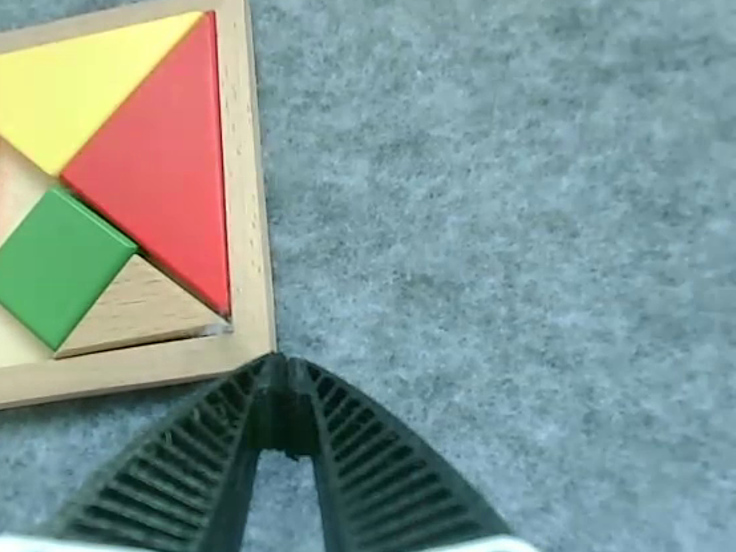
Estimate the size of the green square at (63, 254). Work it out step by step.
Real size ≈ 3.4 cm
Endpoints: (14, 316), (95, 214)
Apparent size = √((95 − 14)² + (316 − 214)²) = 130 px
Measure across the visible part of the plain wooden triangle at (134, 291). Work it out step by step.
Real size ≈ 2.2 cm
Endpoints: (130, 260), (142, 343)
Apparent size = √((142 − 130)² + (343 − 260)²) = 84 px
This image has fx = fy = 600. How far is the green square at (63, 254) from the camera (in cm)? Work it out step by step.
Distance = focal length × real size / apparent size = 600 × 3.4 / 130 = 15.7 cm
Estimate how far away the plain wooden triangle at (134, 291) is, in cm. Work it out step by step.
Distance = focal length × real size / apparent size = 600 × 2.2 / 84 = 15.7 cm
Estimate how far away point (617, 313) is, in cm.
14.0
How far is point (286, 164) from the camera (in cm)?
16.7
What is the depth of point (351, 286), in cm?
15.2
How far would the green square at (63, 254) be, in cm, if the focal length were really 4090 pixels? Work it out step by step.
Distance = focal length × real size / apparent size = 4090 × 3.4 / 130 = 107.0 cm
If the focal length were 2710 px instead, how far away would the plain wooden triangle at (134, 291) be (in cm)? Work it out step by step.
Distance = focal length × real size / apparent size = 2710 × 2.2 / 84 = 71.0 cm
